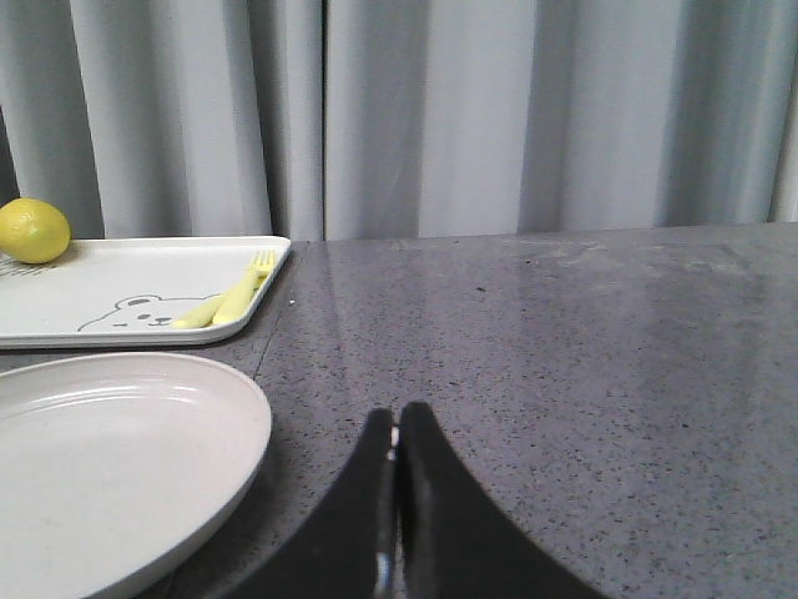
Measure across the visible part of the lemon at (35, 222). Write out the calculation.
Actual span ≈ 6.4 cm
Endpoints: (35, 199), (35, 262)
Span in the image = 262 − 199 = 63 px
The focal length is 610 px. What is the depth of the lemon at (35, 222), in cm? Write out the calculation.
Depth = focal length × actual span ÷ span in the image = 610 × 6.4 ÷ 63 = 62.0 cm
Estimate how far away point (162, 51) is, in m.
0.671
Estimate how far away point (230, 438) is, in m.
0.311
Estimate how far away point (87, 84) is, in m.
0.655
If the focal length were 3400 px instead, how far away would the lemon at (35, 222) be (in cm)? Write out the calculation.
Depth = focal length × actual span ÷ span in the image = 3400 × 6.4 ÷ 63 = 345.4 cm
